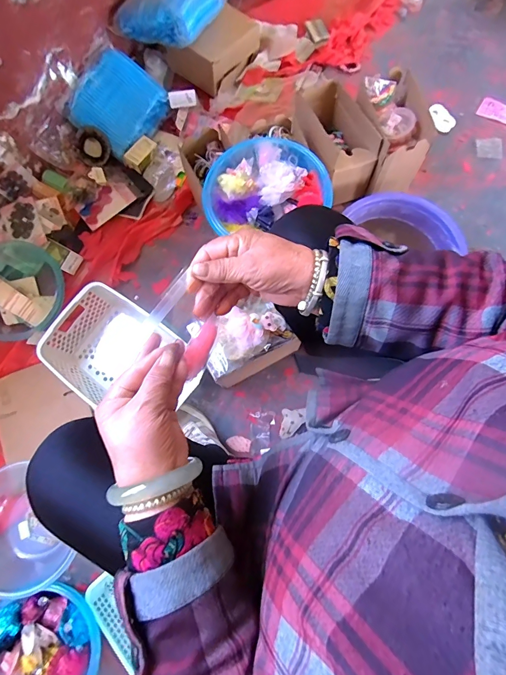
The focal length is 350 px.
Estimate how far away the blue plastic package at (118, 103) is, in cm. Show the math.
Opposite edges: (81, 75), (153, 134)
Real size ~ 24.3 cm
Size in pixels = sqrt((153 - 81)**2 + (134 - 75)**2) = 93 px
Distance = focal length * real size / size in pixels = 350 * 24.3 / 93 = 91.5 cm
